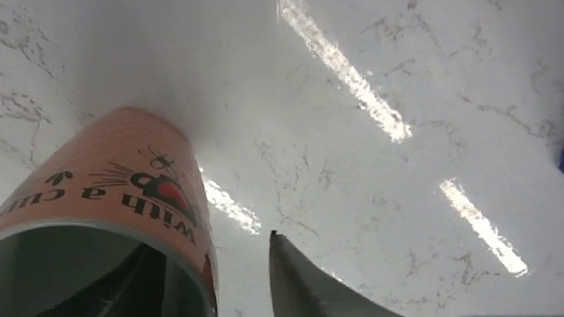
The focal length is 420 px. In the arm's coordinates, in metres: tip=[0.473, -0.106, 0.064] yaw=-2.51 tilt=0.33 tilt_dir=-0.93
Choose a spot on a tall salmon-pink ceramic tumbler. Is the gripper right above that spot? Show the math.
Tall salmon-pink ceramic tumbler: pixel (122, 188)
Where the gripper would land: (217, 242)
Gap right in the image ≈ -0.024 m
Gap up in the image ≈ 0.037 m
Image right, in the arm's axes = (cos(yaw), sin(yaw)) = (cos(-2.51), sin(-2.51)) = (-0.807, -0.590)
Image up, in the arm's axes = (-sin(yaw), cos(yaw)) = (0.590, -0.807)
Move = gap right × image right + gap up × image up = -0.024 × (-0.807, -0.590) + 0.037 × (0.590, -0.807) = (0.041, -0.016) m
Goal = tip + move = (0.473, -0.106) + (0.041, -0.016) = (0.514, -0.122) m
Length of the move = √(0.041² + (-0.016)²) = 0.044 m
Lined up (within 0.02 m)? 0.044 ≥ 0.02, so no
